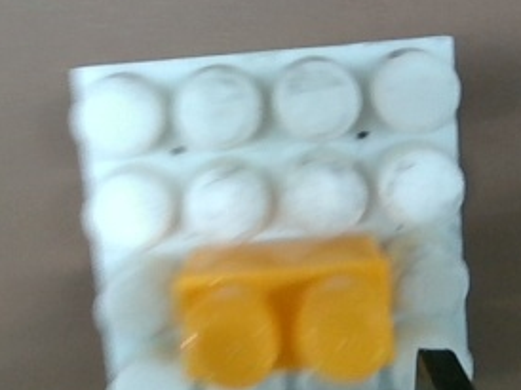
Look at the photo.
Give me the depth of the yellow block.
20.9 cm, roughly.

How far should the jaws open to grab the yellow block?
It's about 3.8 cm across.

What size is the yellow block along its longest edge?
My estimate is 5.9 cm.

